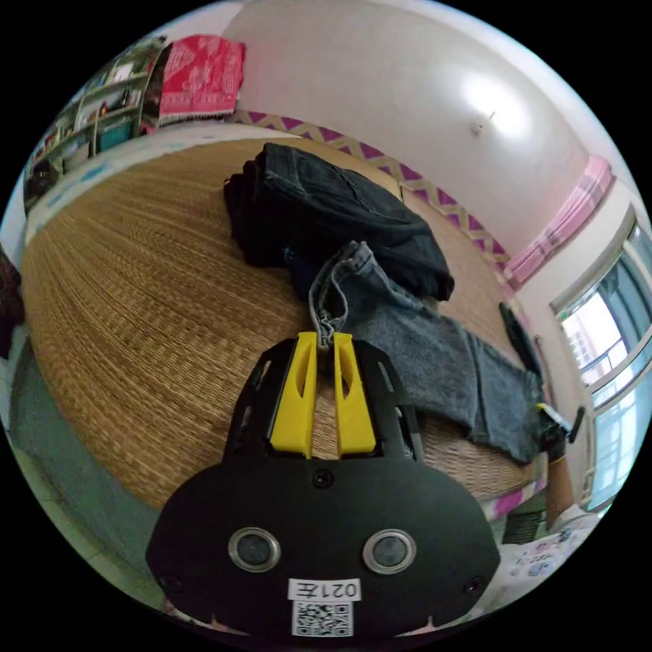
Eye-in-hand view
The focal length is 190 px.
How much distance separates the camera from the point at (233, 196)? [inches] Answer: 13.7in
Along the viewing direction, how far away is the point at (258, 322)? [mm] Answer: 259mm
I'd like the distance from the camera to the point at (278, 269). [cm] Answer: 32.4cm
